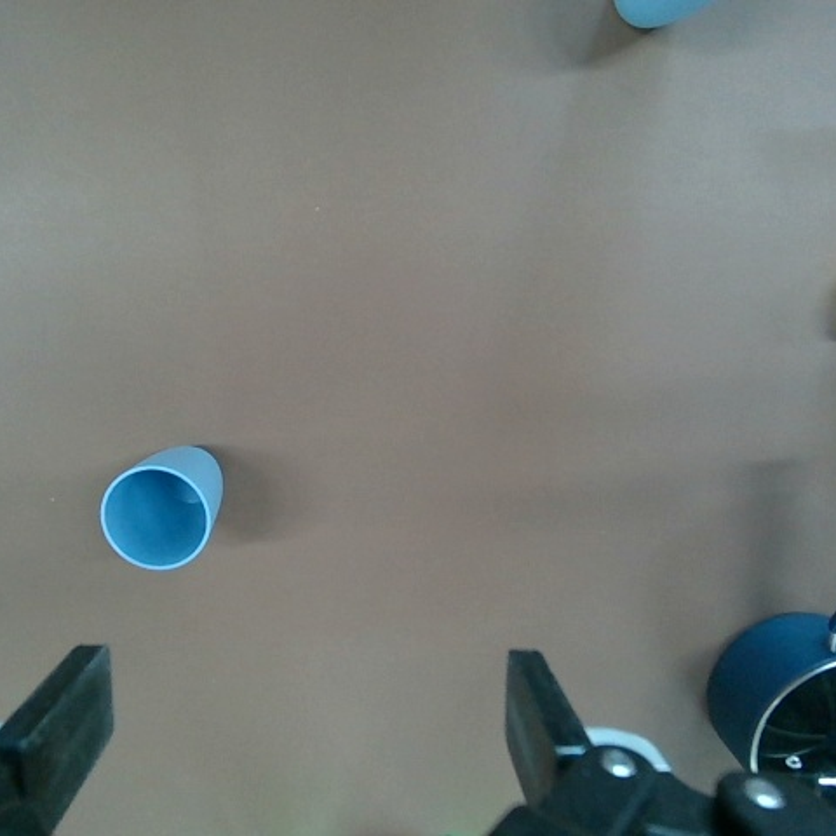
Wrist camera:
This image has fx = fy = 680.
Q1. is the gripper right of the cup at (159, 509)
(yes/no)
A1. yes

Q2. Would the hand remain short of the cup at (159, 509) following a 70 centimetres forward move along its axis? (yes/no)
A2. no

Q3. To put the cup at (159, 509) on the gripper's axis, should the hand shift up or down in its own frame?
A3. down

